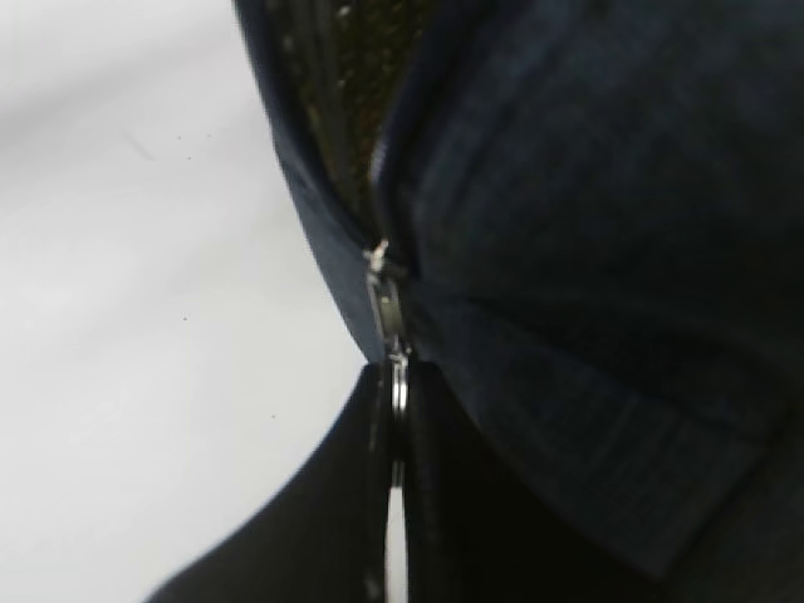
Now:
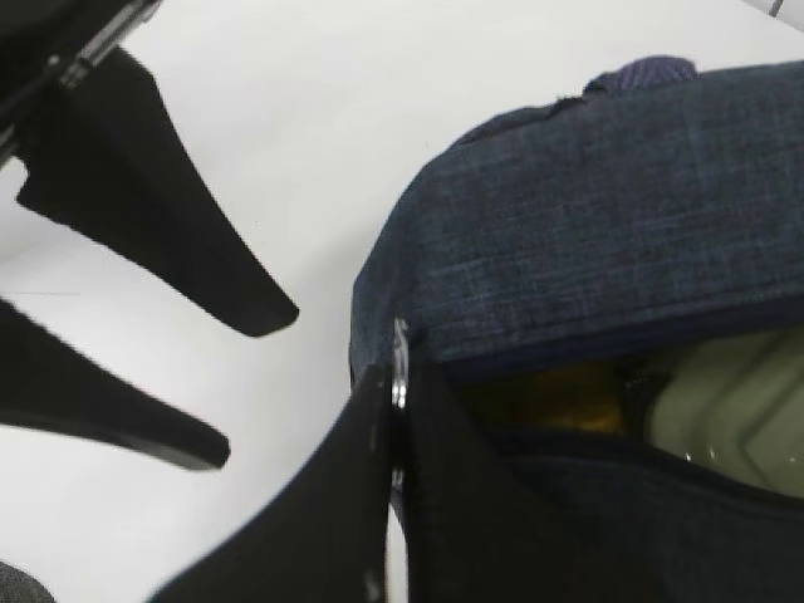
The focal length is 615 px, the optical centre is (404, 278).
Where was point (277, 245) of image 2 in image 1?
[205, 164]
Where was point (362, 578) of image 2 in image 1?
on the gripper
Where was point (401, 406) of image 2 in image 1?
on the gripper
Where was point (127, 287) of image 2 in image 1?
[4, 232]
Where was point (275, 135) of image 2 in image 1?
[203, 65]
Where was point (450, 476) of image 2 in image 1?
on the gripper
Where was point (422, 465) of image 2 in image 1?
on the gripper
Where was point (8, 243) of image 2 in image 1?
out of view
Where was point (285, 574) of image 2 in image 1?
on the gripper
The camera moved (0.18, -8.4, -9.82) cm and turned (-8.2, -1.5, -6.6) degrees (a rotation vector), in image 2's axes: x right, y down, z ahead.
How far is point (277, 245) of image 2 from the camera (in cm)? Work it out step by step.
Same point in image 1: (205, 164)
Lens distortion: small
Corrected for the turn = (205, 164) rotated by (8.2, 1.5, 6.6) degrees = (235, 49)
Parallax in y = 49 − 245 = -196 px
Pixels from centre = 49 − 278 = -229 px
Depth = (focal length × move down − pixels from centre × move ahead) / parallax = (615 × (-8.4) − (-229) × (-9.82)) / (-196) = (-5166 − 2248.78) / (-196) = -7414.78 / (-196) = 37.8 cm
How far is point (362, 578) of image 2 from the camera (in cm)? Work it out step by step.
Same point in image 1: it moves with the camera, so can't triangulate
Estimated depth ≈ 5.9 cm
